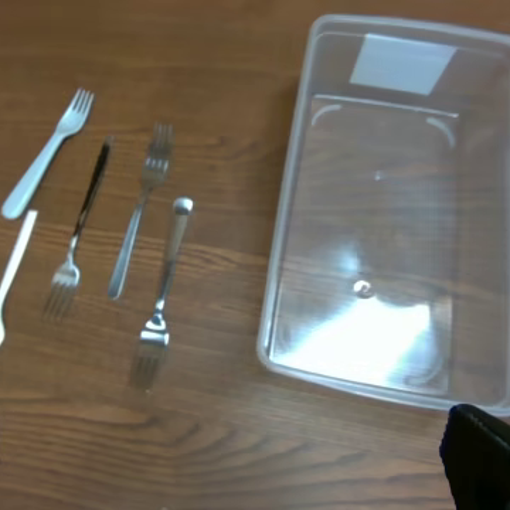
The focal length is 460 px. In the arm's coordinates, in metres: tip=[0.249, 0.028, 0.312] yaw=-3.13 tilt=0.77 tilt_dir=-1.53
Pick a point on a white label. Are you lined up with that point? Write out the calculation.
White label: at (401, 64)
Going straight down, the gripper lands at: (230, 411)
Gap right in the picture ≈ 0.162 m
Gap up in the picture ≈ 0.313 m
Picture right, in the arm's axes = (cos(yaw), sin(yaw)) = (cos(-3.13), sin(-3.13)) = (-1.000, -0.012)
Picture up, in the arm's axes = (-sin(yaw), cos(yaw)) = (0.012, -1.000)
Move = gap right * picture right + gap up * picture up = 0.162 * (-1.000, -0.012) + 0.313 * (0.012, -1.000) = (-0.158, -0.315) m
Goal = tip + move = (0.249, 0.028) + (-0.158, -0.315) = (0.091, -0.287) m
Length of the move = sqrt((-0.158)^2 + (-0.315)^2) = 0.352 m
Lined up (within 0.02 m)? 0.352 >= 0.02, so no
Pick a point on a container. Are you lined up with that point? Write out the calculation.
Container: at (398, 325)
Going straight down, the gripper lands at: (230, 411)
Gap right in the picture ≈ 0.153 m
Gap up in the picture ≈ 0.075 m
Picture right, in the arm's axes = (cos(yaw), sin(yaw)) = (cos(-3.13), sin(-3.13)) = (-1.000, -0.012)
Picture up, in the arm's axes = (-sin(yaw), cos(yaw)) = (0.012, -1.000)
Move = gap right * picture right + gap up * picture up = 0.153 * (-1.000, -0.012) + 0.075 * (0.012, -1.000) = (-0.152, -0.077) m
Goal = tip + move = (0.249, 0.028) + (-0.152, -0.077) = (0.097, -0.049) m
Length of the move = sqrt((-0.152)^2 + (-0.077)^2) = 0.170 m
Lined up (within 0.02 m)? 0.170 >= 0.02, so no
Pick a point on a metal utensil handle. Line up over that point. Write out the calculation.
Metal utensil handle: at (182, 204)
Going straight down, the gripper lands at: (230, 411)
Gap right in the picture ≈ -0.049 m
Gap up in the picture ≈ 0.195 m
Picture right, in the arm's axes = (cos(yaw), sin(yaw)) = (cos(-3.13), sin(-3.13)) = (-1.000, -0.012)
Picture up, in the arm's axes = (-sin(yaw), cos(yaw)) = (0.012, -1.000)
Move = gap right * picture right + gap up * picture up = -0.049 * (-1.000, -0.012) + 0.195 * (0.012, -1.000) = (0.051, -0.194) m
Goal = tip + move = (0.249, 0.028) + (0.051, -0.194) = (0.300, -0.166) m
Length of the move = sqrt(0.051^2 + (-0.194)^2) = 0.201 m
Lined up before the move (within 0.02 m)? 0.201 >= 0.02, so no
